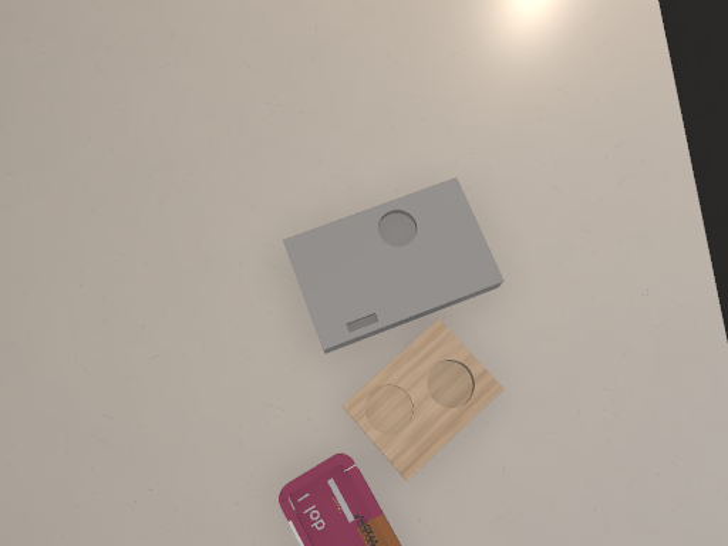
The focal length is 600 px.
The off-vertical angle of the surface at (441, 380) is 90 degrees.
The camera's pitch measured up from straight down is 15 degrees.
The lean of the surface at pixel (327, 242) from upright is 90 degrees.
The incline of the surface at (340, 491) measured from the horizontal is 0 degrees.
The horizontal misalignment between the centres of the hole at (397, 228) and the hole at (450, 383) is 5.8 inches.
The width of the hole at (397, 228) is 1.4 inches.
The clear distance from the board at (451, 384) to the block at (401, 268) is 0.3 inches.
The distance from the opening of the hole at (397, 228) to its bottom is 0.3 inches.
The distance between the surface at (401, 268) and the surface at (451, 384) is 4.5 inches.
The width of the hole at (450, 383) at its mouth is 1.7 inches.
